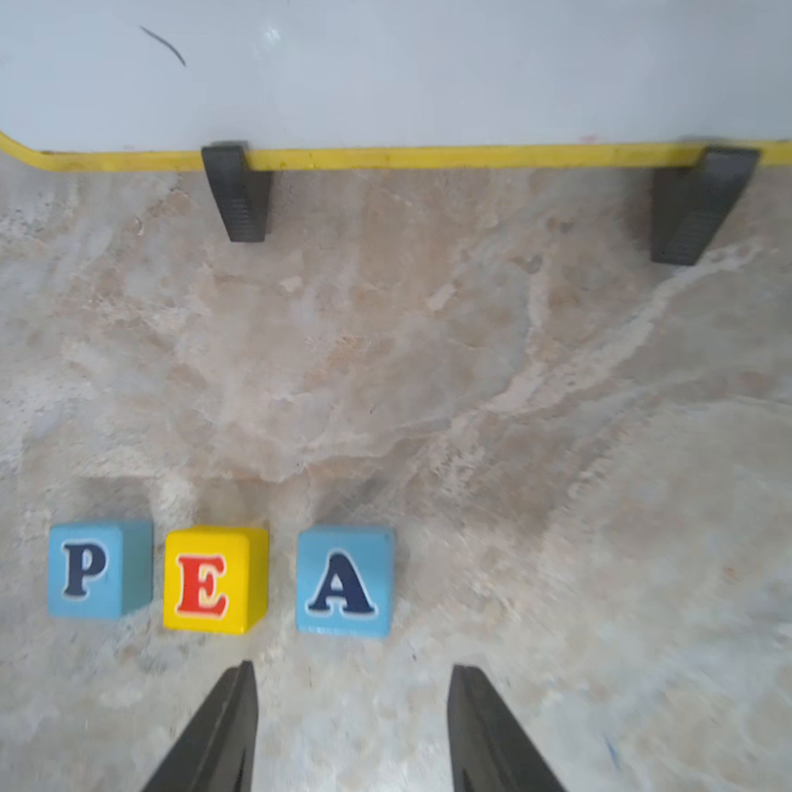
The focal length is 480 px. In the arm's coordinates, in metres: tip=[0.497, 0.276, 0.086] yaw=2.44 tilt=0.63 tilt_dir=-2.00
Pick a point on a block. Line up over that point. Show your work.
Block: pixel (344, 580)
Going straight down, the gripper lands at: (388, 617)
Offset right in the picture ≈ -0.013 m
Offset up in the picture ≈ 0.010 m
Picture right, in the arm's axes = (cos(yaw), sin(yaw)) = (cos(2.44), sin(2.44)) = (-0.764, 0.645)
Picture up, in the arm's axes = (-sin(yaw), cos(yaw)) = (-0.645, -0.764)
Move = offset right · picture right + offset up · picture up = -0.013 · (-0.764, 0.645) + 0.010 · (-0.645, -0.764) = (0.003, -0.016) m
Goal = tip + move = (0.497, 0.276) + (0.003, -0.016) = (0.500, 0.260) m
Length of the move = √(0.003² + (-0.016)²) = 0.016 m
Lined up before moving (within 0.02 m)? 0.016 < 0.02, so yes
